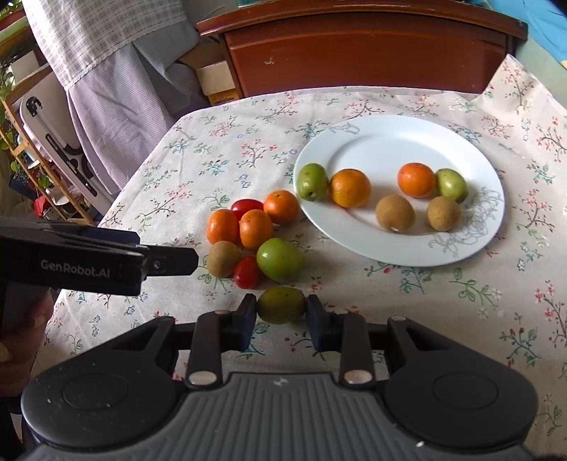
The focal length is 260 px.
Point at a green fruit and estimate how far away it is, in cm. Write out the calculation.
Position in the image: (280, 304)
Endpoints: (281, 287), (281, 324)
Apparent span = 324 - 287 = 37 px
True span: about 2.0 cm
Distance = focal length * true span / apparent span = 260 * 2.0 / 37 = 14.1 cm
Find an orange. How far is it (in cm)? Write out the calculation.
Position in the image: (349, 186)
Endpoints: (350, 168), (350, 207)
Apparent span = 207 - 168 = 39 px
True span: about 3.1 cm
Distance = focal length * true span / apparent span = 260 * 3.1 / 39 = 20.7 cm
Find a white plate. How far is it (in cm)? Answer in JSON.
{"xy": [375, 144], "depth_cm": 26.2}
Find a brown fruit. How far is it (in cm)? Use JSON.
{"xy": [394, 212], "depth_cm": 17.9}
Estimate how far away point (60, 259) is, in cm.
8.3
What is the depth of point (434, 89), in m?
0.302
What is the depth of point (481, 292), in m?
0.148
